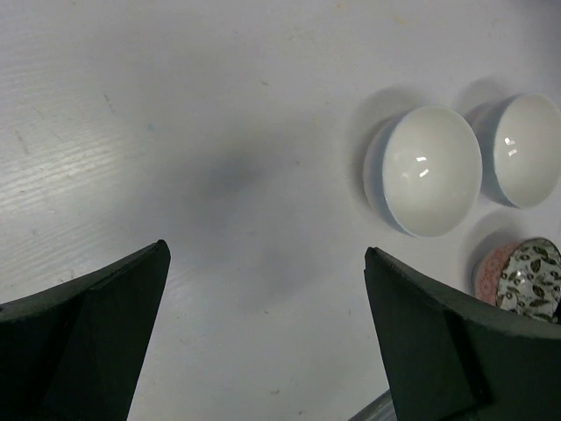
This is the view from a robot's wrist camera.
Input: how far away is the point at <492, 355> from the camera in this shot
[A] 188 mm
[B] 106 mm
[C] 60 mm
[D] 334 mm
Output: C
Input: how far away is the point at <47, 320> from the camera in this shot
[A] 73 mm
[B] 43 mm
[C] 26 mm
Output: A
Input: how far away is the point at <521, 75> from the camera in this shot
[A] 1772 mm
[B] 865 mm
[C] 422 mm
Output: C
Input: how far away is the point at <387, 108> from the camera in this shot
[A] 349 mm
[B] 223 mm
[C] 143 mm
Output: A
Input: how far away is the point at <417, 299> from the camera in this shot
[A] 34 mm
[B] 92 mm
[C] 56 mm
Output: B
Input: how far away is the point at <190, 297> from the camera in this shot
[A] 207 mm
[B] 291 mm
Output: B
